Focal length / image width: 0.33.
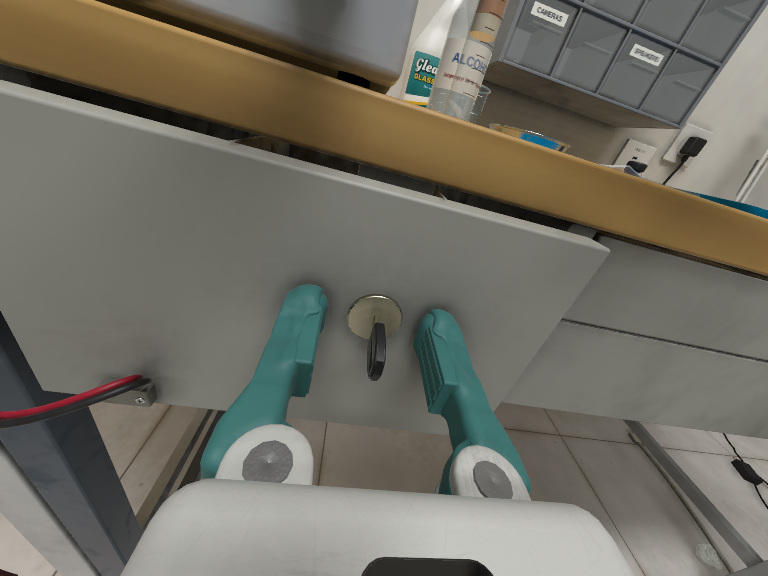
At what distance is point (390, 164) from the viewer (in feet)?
0.387

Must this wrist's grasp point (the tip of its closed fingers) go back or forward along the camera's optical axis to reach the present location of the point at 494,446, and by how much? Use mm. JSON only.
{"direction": "back", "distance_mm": 47}

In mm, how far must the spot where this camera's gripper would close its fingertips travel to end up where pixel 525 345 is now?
79

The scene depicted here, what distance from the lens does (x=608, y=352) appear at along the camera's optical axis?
189 mm

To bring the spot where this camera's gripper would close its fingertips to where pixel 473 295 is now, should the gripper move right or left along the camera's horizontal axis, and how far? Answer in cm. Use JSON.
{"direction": "right", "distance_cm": 4.4}

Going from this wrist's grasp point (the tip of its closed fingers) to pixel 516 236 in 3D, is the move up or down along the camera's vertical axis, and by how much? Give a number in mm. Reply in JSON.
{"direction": "up", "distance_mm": 34}

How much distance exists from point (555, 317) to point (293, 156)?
47.8cm

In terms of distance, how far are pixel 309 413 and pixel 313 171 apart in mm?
130

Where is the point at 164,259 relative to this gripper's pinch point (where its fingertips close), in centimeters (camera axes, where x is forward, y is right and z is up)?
(-1.6, -7.9, 2.5)

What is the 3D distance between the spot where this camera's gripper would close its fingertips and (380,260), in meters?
0.028

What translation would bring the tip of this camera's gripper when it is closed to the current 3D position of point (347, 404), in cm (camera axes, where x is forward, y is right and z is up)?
(3.4, -1.6, -5.1)

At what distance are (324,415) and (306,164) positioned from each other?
13.3cm

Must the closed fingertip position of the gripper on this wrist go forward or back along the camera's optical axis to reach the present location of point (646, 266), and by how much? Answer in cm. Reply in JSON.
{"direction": "forward", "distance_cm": 3.2}

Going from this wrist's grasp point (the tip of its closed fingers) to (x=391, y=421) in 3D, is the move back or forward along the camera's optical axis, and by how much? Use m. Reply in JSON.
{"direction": "forward", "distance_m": 0.044}

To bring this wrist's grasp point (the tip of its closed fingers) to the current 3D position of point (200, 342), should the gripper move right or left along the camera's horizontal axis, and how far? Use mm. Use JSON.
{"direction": "left", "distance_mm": 80}

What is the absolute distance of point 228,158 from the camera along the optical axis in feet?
0.293

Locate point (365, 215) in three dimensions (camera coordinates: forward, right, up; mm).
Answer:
(101, -7, 26)

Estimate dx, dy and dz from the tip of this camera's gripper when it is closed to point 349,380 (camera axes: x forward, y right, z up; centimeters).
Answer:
(2.4, -1.3, -3.4)

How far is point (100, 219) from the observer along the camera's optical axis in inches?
3.83

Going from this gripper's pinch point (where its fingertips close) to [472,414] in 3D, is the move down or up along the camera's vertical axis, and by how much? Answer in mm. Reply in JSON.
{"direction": "down", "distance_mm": 23}
